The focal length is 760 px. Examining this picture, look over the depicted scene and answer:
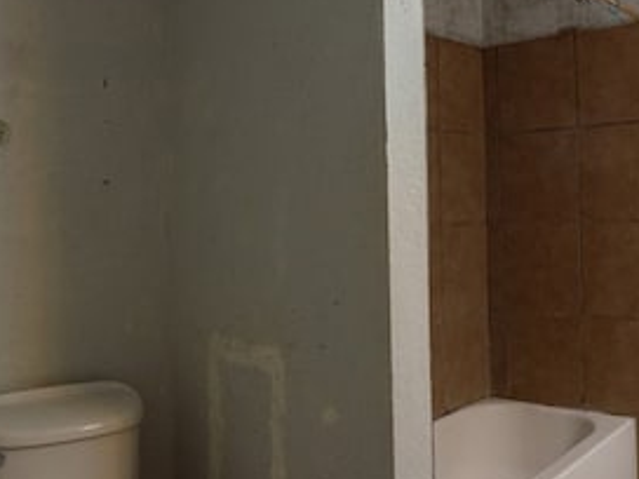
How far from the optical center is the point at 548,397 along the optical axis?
327 centimetres

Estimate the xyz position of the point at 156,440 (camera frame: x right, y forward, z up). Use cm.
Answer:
(-44, 230, -56)

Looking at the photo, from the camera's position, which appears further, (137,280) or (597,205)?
(597,205)

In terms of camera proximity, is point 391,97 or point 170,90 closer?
point 391,97

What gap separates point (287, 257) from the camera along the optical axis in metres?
1.72

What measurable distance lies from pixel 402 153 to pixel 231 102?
0.62 meters

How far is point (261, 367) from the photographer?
1831mm

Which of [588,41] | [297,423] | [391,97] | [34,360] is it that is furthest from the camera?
[588,41]

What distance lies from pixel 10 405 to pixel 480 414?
1940 mm

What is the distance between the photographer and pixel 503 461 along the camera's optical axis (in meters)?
3.28

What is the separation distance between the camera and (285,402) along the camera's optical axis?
175 cm

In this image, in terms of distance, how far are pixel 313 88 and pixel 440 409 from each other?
1.98 meters

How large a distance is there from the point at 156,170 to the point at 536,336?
184 centimetres

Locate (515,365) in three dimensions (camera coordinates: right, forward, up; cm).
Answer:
(89, 337, -57)

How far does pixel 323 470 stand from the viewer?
1649 mm

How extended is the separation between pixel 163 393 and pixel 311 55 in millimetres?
1146

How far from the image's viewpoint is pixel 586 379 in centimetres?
314

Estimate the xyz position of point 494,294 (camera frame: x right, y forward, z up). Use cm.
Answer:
(80, 342, -25)

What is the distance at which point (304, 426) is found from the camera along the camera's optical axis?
1.70 meters

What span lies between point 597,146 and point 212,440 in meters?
1.93

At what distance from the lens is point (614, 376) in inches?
120

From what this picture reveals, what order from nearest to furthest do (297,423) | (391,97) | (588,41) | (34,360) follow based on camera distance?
1. (391,97)
2. (297,423)
3. (34,360)
4. (588,41)
